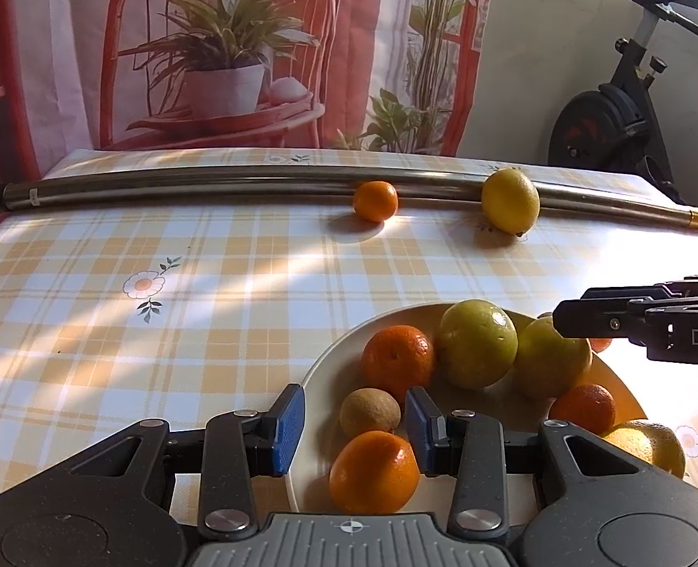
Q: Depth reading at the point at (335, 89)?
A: About 0.773 meters
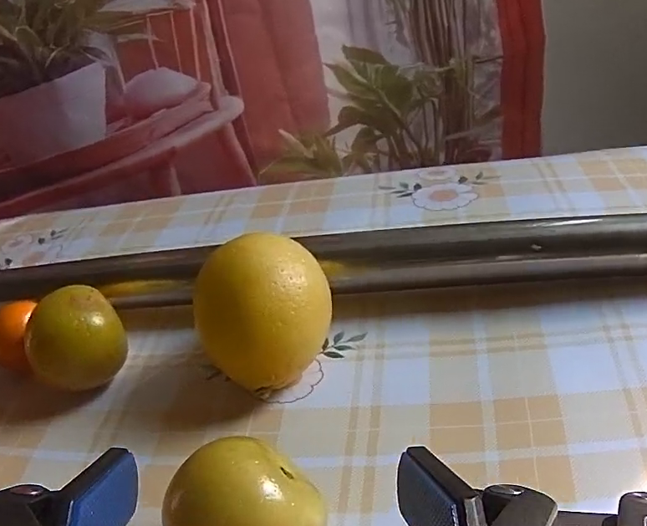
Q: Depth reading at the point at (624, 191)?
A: About 0.339 meters
